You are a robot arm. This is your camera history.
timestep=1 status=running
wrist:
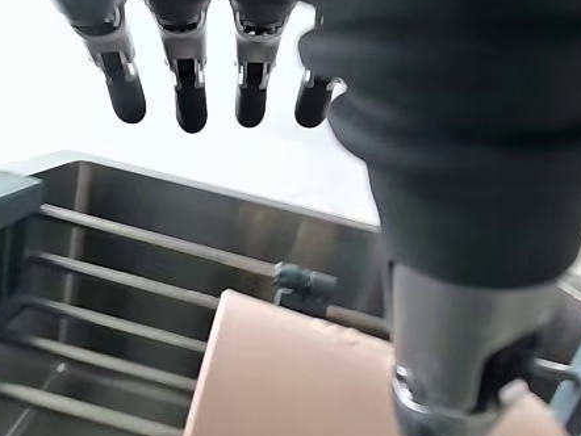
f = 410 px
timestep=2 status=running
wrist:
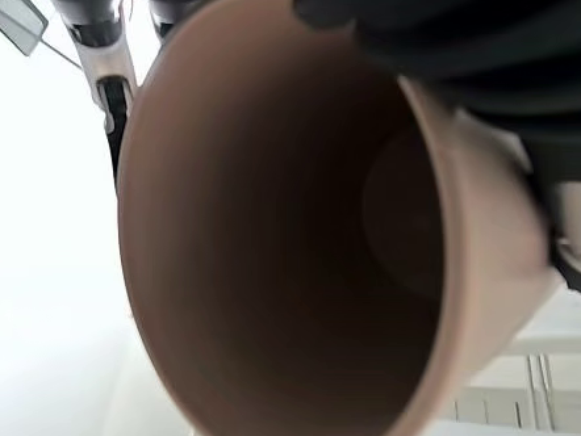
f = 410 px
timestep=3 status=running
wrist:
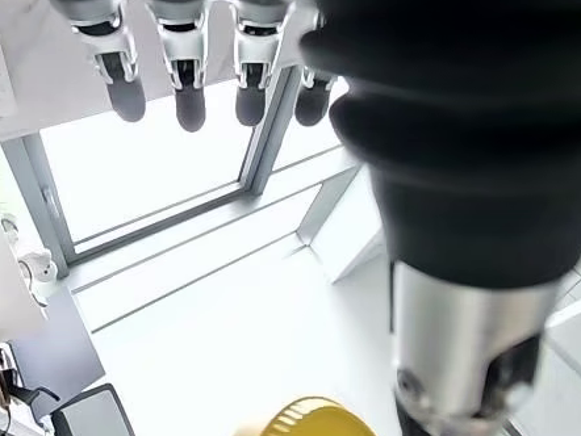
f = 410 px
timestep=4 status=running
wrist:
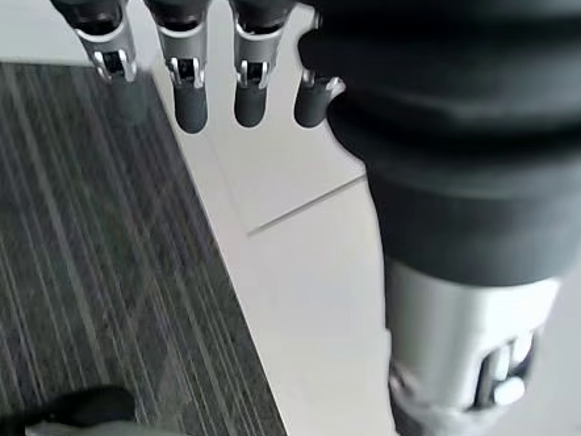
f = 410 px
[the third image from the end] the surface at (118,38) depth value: 12 centimetres
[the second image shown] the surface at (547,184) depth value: 7 centimetres
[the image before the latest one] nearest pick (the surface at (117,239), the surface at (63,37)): the surface at (63,37)
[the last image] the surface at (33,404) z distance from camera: 51 centimetres
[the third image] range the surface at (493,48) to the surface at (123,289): 254 centimetres
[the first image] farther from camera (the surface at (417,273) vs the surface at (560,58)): the surface at (417,273)
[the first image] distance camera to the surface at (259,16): 12 centimetres
